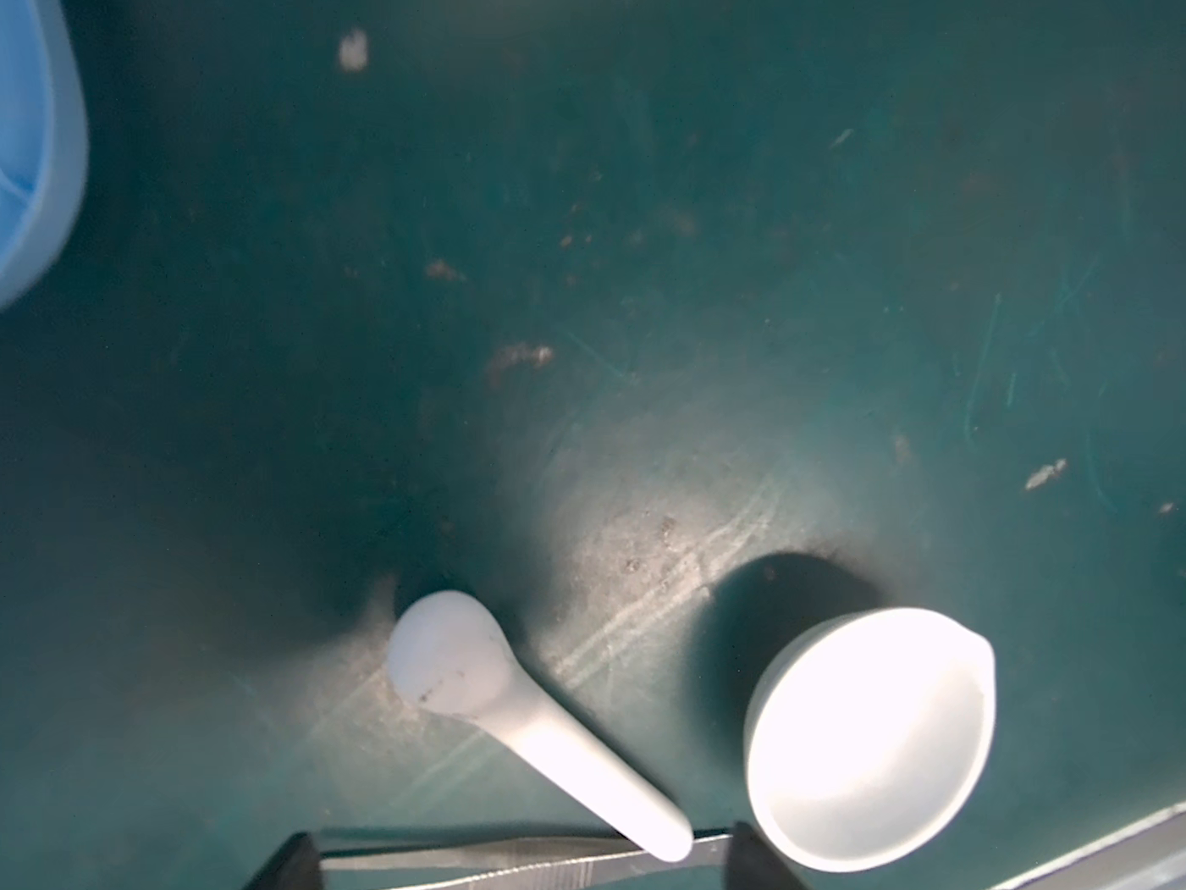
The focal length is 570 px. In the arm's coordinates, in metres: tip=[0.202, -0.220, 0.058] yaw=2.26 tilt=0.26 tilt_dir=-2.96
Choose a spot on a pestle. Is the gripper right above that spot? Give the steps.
Pestle: at (510, 714)
Going straight down, the gripper lands at: (491, 721)
Offset right in the image ≈ 0.005 m
Offset up in the image ≈ 0.001 m
Image right, in the arm's axes = (cos(yaw), sin(yaw)) = (cos(2.26), sin(2.26)) = (-0.636, 0.772)
Image up, in the arm's axes = (-sin(yaw), cos(yaw)) = (-0.772, -0.636)
Move = offset right × image right + offset up × image up = 0.005 × (-0.636, 0.772) + 0.001 × (-0.772, -0.636) = (-0.004, 0.003) m
New position = tip + move = (0.202, -0.220) + (-0.004, 0.003) = (0.198, -0.217) m
Distance to move = √((-0.004)² + 0.003²) = 0.005 m
Lined up (within 0.02 m)? 0.005 < 0.02, so yes
